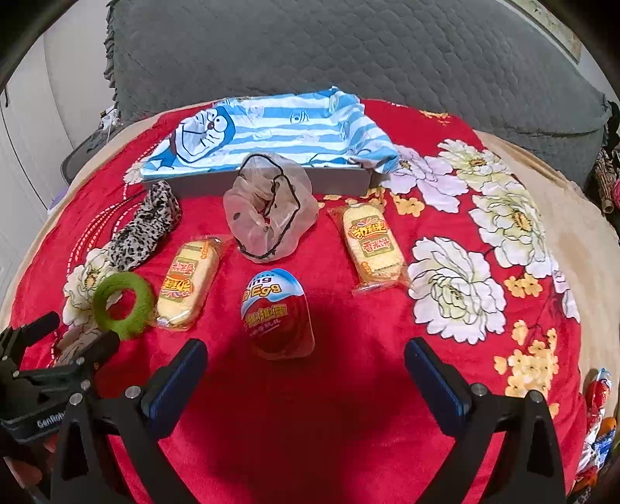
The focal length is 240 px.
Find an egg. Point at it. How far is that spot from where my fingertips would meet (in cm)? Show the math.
Where the fingertips would meet: pixel (310, 336), depth ≈ 12.9 cm
Egg: pixel (277, 312), depth ≈ 14.8 cm
Forward = object depth − fingertip depth = 14.8 − 12.9 = 1.9 cm
Right of the fingertips ≈ -2.1 cm
Down from the fingertips ≈ -1.0 cm
Straight-line distance = √(forward² + right² + down²) = √(1.9² + (-2.1)² + (-1.0)²) = 3.0 cm
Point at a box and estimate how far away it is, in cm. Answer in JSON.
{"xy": [333, 180], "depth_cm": 25.0}
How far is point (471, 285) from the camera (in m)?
0.182
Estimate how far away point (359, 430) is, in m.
0.131
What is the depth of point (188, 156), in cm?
32.1
